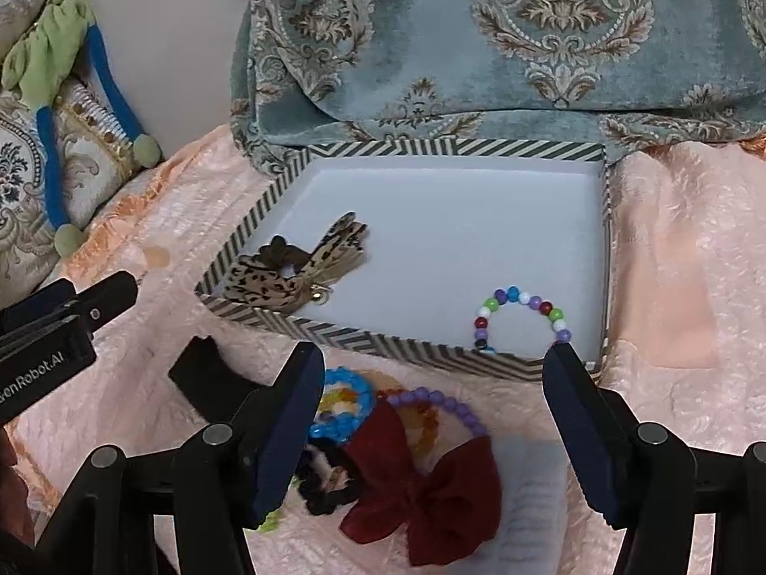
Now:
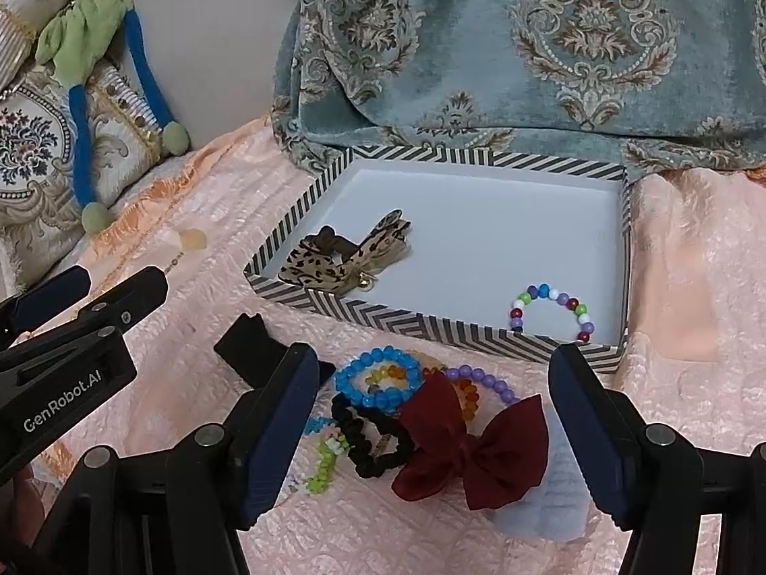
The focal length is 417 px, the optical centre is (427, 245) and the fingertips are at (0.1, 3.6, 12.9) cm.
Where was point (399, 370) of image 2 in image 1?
[352, 394]
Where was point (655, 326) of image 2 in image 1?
[642, 330]
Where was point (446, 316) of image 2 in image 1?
[396, 334]
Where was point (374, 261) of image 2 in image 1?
[327, 271]
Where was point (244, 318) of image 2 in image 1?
[196, 341]
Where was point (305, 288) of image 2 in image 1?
[252, 307]
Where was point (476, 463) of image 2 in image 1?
[423, 509]
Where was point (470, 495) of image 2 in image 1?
[413, 551]
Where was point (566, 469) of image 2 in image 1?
[527, 514]
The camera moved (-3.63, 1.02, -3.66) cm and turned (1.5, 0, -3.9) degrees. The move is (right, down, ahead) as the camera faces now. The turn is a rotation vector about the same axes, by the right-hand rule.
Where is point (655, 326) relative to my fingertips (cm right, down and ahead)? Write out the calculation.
Same point in image 1: (642, 330)
Lens distortion: large, but it has little effect on this depth
Corrected for the turn = (642, 330) rotated by (-1.5, 0, 3.9) degrees = (637, 356)
Disparity in y = 356 - 326 = 30 px
Pixels from centre = 356 - 245 = 111 px
Depth = (focal length * move down - pixels from centre * move ahead) / disparity = (417 * 1.02 - 111 * (-3.66)) / 30 = (425.34 - (-406.26)) / 30 = 831.6 / 30 = 27.7 cm
Right of the camera ~ 17.3 cm
Down from the camera ~ 6.1 cm
Offset = (right, down, depth) - fingertips = (17.3, 6.1, 27.7) - (0.1, 3.6, 12.9) = (17.2, 2.5, 14.8) cm
Between the fingers? no
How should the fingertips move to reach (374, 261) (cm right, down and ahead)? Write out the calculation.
Same point in image 1: (327, 271)
Lens distortion: small
Corrected for the turn = (327, 271) rotated by (-1.5, 0, 3.9) degrees = (325, 275)
Disparity in x = 325 - 374 = -49 px
Pixels from centre = 325 - 427 = -102 px
Depth = (focal length * move right - pixels from centre * move ahead) / disparity = (417 * (-3.63) - (-102) * (-3.66)) / (-49) = (-1513.71 - 373.32) / (-49) = -1887.03 / (-49) = 38.5 cm
Right of the camera = (x - centre x) * depth / focal length = (374 - 427) * 38.5 / 417 = -4.9 cm
Down from the camera = (y - centre y) * depth / focal length = (261 - 245) * 38.5 / 417 = 1.5 cm
Offset = (right, down, depth) - fingertips = (-4.9, 1.5, 38.5) - (0.1, 3.6, 12.9) = (-5.0, -2.1, 25.6) cm
Between the fingers? no
